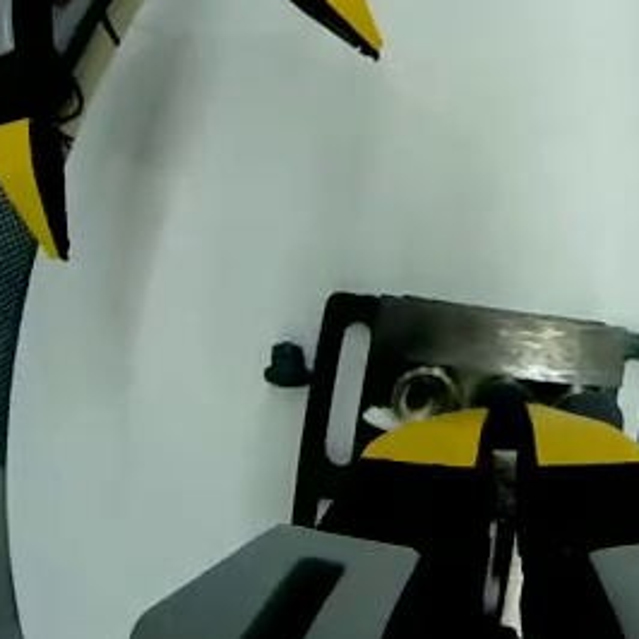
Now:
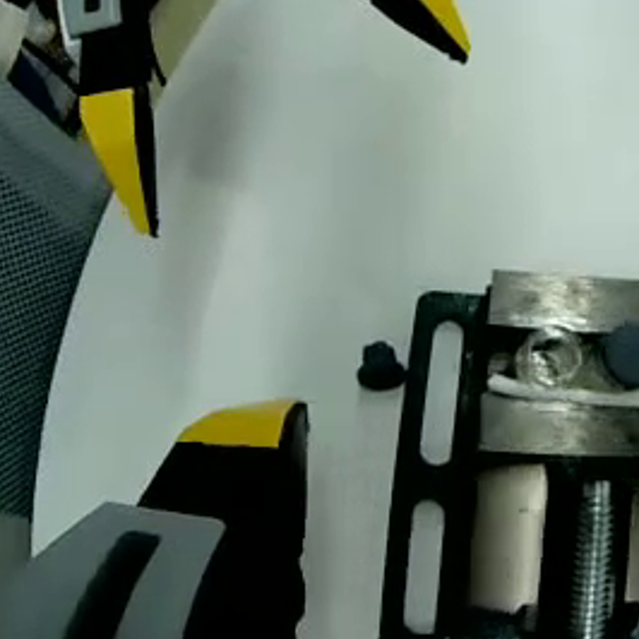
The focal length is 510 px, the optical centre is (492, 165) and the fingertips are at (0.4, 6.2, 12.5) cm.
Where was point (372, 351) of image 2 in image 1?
[280, 351]
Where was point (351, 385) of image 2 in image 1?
[261, 382]
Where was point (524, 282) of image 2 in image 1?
[415, 310]
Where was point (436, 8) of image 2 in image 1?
[337, 2]
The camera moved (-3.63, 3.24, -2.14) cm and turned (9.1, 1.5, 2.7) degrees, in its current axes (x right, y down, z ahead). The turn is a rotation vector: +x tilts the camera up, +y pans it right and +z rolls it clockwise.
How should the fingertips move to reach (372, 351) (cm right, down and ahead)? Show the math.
Match in image 1: (280, 351)
Lens distortion: too large to triangulate
Depth ≈ 18.2 cm
Right of the camera ≈ -4.6 cm
Down from the camera ≈ 7.1 cm
Offset = (right, down, depth) - fingertips = (-4.6, 7.1, 18.2) - (0.4, 6.2, 12.5) = (-5.0, 0.9, 5.7) cm
Is that point where the fingertips would close? no
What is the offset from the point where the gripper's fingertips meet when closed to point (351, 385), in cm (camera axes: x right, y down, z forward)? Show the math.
Match in image 1: (261, 382)
Lens distortion: too large to triangulate
Depth ≈ 18.3 cm
Right of the camera ≈ -5.6 cm
Down from the camera ≈ 8.7 cm
Offset = (right, down, depth) - fingertips = (-5.6, 8.7, 18.3) - (0.4, 6.2, 12.5) = (-6.0, 2.5, 5.8) cm
Is that point where the fingertips would close? no
